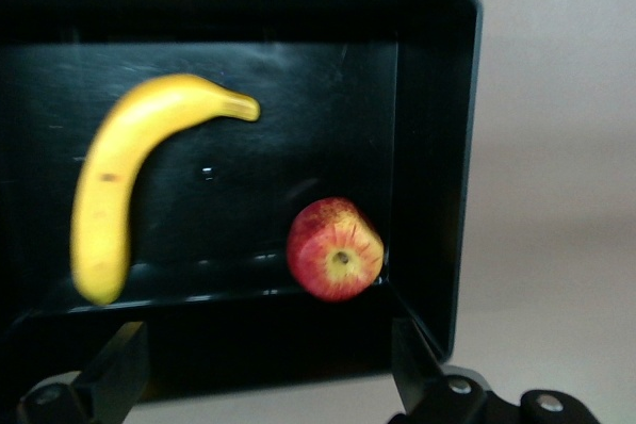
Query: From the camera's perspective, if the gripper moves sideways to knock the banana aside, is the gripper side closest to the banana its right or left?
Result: left
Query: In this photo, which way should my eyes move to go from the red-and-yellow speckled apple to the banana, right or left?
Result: left
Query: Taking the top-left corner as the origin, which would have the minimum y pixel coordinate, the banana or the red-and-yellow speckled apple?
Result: the banana
